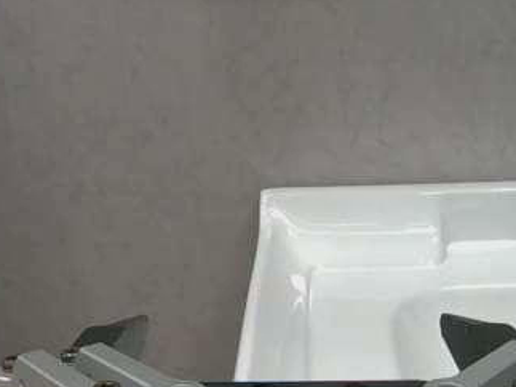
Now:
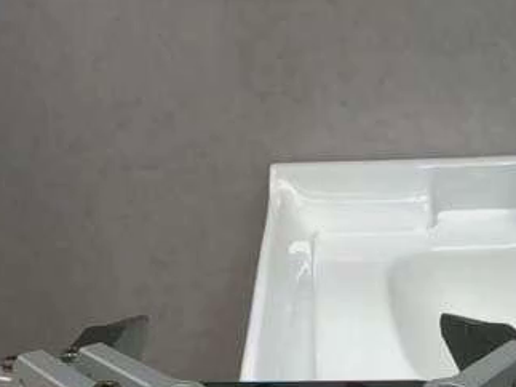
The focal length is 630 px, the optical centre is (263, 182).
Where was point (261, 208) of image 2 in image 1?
[250, 238]
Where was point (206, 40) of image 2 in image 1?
[189, 52]
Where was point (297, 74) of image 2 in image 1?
[291, 89]
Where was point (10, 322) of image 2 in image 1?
out of view
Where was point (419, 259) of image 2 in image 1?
[427, 300]
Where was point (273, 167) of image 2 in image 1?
[265, 192]
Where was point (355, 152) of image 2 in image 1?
[355, 176]
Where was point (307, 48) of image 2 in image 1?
[301, 61]
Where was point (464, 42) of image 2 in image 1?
[477, 54]
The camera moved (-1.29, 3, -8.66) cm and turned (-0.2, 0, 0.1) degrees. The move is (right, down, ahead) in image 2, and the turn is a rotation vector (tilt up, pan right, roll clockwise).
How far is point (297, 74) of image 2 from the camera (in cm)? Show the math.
In image 1: (291, 89)
Lens distortion: small
With the camera's turn undone = (291, 89) rotated by (0.2, 0, -0.1) degrees = (291, 87)
Disparity in y = 87 - 74 = 13 px
Pixels from centre = 87 - 182 = -95 px
Depth = (focal length * move down - pixels from centre * move ahead) / disparity = (630 * 3 - (-95) * (-8.66)) / 13 = (1890 - 822.7) / 13 = 1067.3 / 13 = 82.1 cm
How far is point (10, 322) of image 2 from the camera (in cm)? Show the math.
In image 1: out of view, so can't triangulate
Estimated depth ≈ 99.3 cm
